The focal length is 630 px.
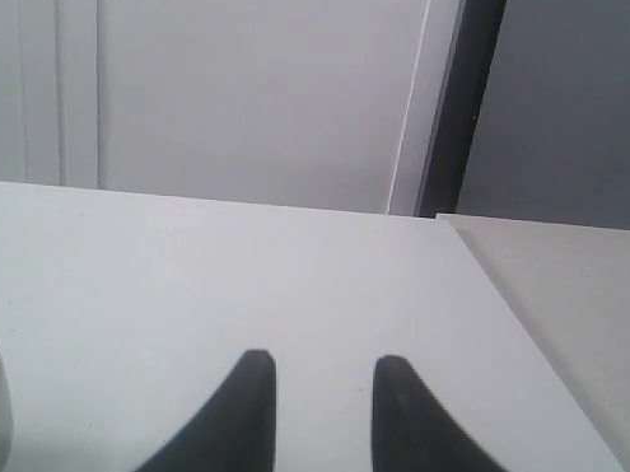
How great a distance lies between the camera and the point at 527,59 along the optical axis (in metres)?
0.838

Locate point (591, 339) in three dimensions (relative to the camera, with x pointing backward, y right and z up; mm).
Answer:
(-570, 251, -94)

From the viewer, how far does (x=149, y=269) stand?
0.599m

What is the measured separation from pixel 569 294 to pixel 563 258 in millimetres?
90

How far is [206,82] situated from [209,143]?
0.289ft

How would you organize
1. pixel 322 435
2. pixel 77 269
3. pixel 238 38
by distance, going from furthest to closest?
1. pixel 238 38
2. pixel 77 269
3. pixel 322 435

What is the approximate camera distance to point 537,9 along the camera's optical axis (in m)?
0.811

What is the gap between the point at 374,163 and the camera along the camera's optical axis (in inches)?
37.37

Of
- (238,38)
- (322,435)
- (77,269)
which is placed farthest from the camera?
(238,38)

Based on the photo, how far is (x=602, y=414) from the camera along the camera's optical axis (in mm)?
474

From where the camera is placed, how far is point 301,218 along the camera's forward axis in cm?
75.5

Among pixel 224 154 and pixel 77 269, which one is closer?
pixel 77 269

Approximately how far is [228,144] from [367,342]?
486 millimetres

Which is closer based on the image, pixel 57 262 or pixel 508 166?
pixel 57 262

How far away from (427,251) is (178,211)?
289 mm

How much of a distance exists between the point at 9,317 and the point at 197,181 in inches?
18.55

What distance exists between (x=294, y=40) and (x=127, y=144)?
285 millimetres

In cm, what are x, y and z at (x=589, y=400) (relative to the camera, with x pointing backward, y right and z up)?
(-48.8, 21.3, -12.7)

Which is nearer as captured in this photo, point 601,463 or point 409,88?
point 601,463

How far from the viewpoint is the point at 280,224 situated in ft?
2.391

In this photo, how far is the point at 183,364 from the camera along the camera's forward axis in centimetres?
47.2

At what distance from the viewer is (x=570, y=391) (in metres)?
0.496

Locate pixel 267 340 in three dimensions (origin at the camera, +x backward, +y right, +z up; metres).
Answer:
(-0.514, -0.038, -0.085)
